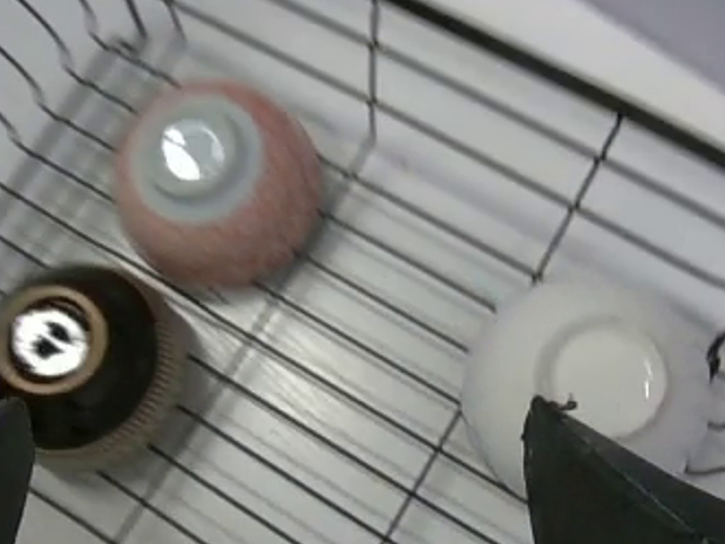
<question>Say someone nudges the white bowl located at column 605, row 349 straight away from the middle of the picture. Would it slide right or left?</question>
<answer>Right</answer>
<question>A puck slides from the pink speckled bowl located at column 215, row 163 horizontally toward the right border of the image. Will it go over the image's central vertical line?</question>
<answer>Yes</answer>
